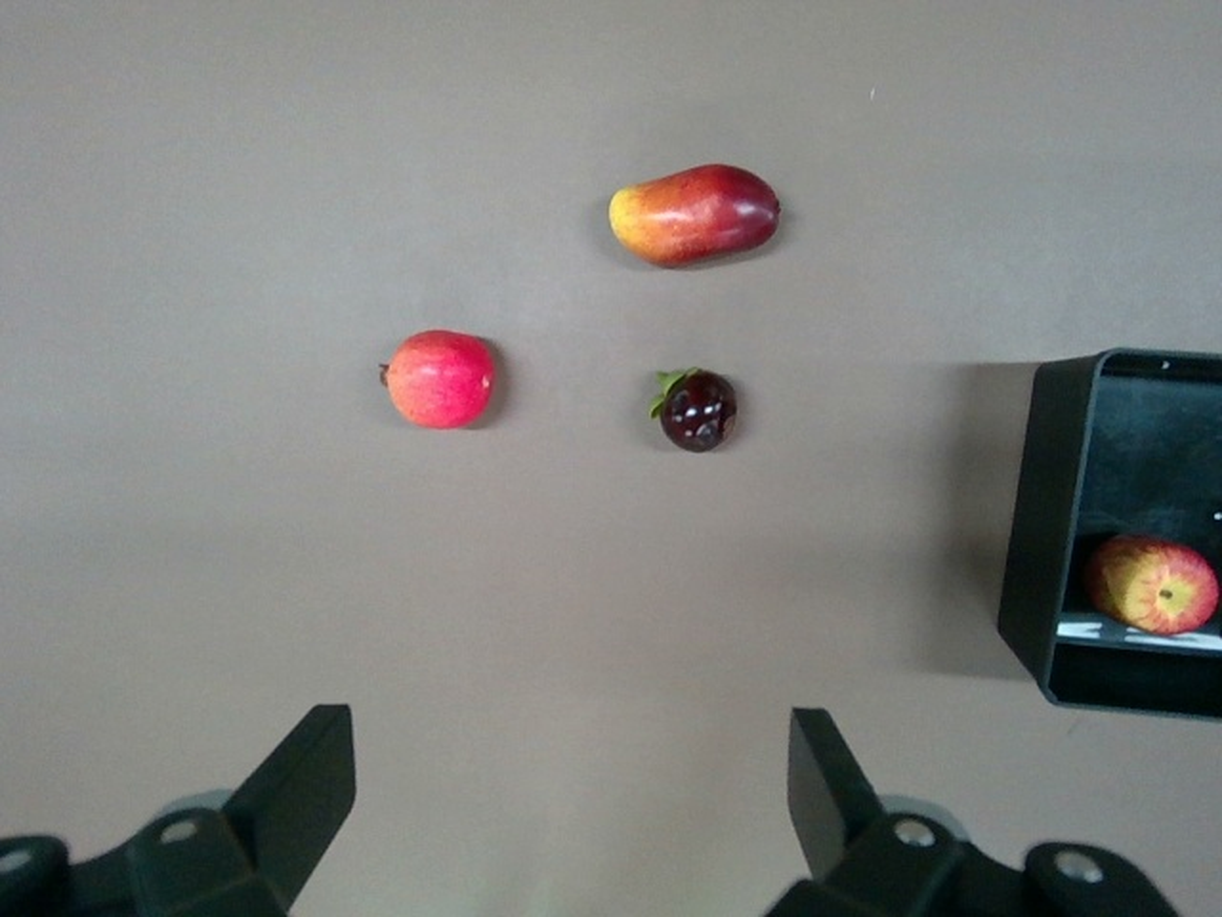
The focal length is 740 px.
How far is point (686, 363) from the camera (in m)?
0.588
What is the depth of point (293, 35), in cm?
57.8
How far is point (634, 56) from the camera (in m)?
0.557
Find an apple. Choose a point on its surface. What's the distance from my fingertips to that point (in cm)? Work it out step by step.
Where the fingertips would meet: pixel (570, 746), depth ≈ 16.4 cm
Apple: pixel (1154, 583), depth ≈ 51.4 cm
Ahead = object depth - fingertip depth = 51.4 - 16.4 = 35.0 cm
Right of the fingertips ≈ 38.7 cm
Down from the fingertips ≈ 2.0 cm
Straight-line distance = sqrt(ahead^2 + right^2 + down^2) = sqrt(35.0^2 + 38.7^2 + 2.0^2) = 52.2 cm
